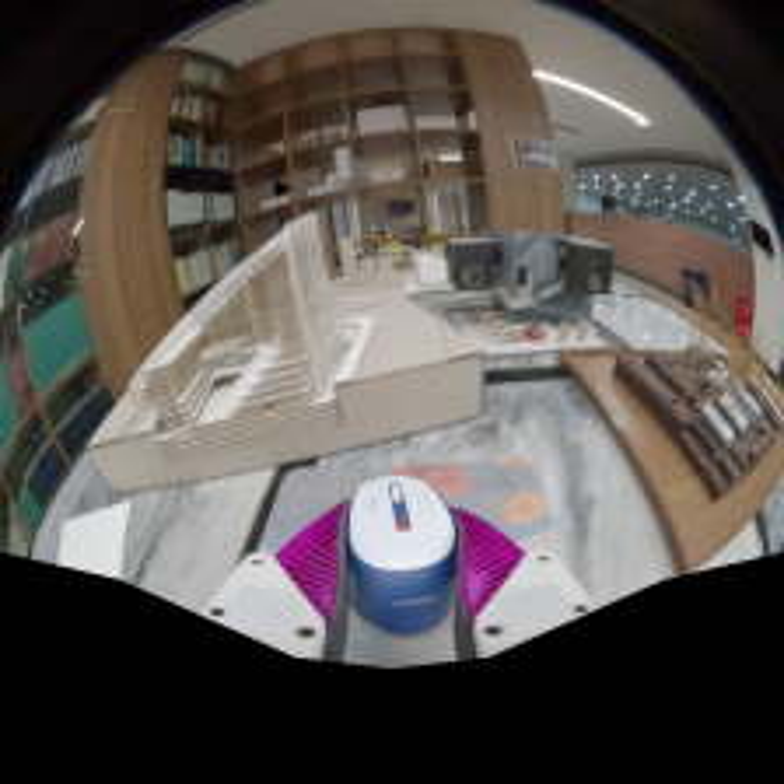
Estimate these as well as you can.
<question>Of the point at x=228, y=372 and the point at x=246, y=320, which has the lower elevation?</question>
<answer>the point at x=228, y=372</answer>
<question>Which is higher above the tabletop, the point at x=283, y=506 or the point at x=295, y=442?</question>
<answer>the point at x=295, y=442</answer>
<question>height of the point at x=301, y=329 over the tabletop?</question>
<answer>14.5cm</answer>
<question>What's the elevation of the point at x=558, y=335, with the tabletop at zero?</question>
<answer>2.5cm</answer>
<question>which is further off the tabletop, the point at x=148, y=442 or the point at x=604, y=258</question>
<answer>the point at x=604, y=258</answer>
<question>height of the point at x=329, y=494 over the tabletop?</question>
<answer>0.0cm</answer>
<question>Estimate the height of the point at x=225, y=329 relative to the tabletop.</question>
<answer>13.7cm</answer>
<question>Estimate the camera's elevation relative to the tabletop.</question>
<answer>22.8cm</answer>
